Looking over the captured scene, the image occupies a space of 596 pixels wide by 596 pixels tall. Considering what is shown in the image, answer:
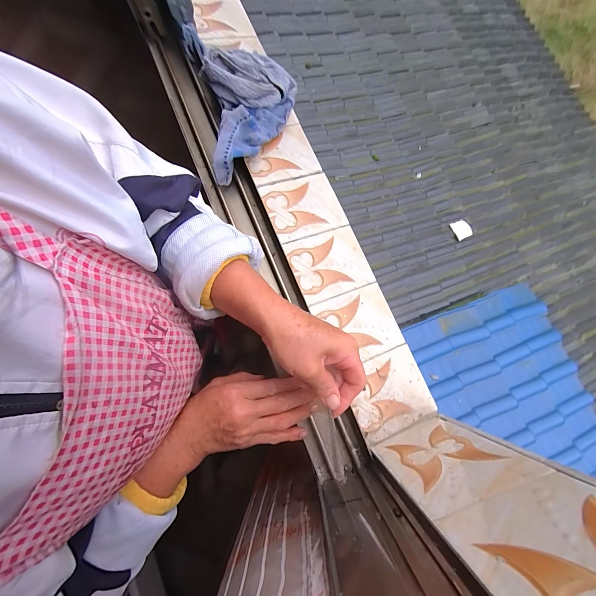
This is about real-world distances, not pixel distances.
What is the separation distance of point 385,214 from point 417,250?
1.249ft

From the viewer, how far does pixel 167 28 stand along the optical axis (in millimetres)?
464

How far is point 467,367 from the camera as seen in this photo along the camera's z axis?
2095mm

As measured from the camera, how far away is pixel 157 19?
0.463 meters

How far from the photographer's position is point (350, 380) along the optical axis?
0.296 metres

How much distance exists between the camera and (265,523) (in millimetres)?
444

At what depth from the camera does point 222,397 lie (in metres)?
0.322

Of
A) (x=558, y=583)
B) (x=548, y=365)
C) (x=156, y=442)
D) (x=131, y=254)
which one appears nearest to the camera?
(x=558, y=583)

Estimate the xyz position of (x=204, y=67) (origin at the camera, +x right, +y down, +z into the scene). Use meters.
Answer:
(-0.128, -0.315, 0.412)

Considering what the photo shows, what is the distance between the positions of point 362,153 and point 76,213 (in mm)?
2696

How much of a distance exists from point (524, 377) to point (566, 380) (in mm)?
319

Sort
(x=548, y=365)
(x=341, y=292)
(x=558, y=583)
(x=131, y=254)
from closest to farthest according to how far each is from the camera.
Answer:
(x=558, y=583), (x=131, y=254), (x=341, y=292), (x=548, y=365)

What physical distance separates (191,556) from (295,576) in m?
1.053

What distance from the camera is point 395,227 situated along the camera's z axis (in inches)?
94.84

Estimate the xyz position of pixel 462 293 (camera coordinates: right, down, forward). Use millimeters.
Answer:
(1256, -34, 2305)

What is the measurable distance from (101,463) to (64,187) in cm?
20.2

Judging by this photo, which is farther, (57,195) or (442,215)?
(442,215)

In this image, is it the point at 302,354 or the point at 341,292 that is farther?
the point at 341,292

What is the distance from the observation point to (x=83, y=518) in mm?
237

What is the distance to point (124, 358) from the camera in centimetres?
24.6

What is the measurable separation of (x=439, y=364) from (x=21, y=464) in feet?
7.294

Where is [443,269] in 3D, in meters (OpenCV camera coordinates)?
(1.148, -0.226, 2.374)

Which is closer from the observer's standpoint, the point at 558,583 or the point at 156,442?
the point at 558,583
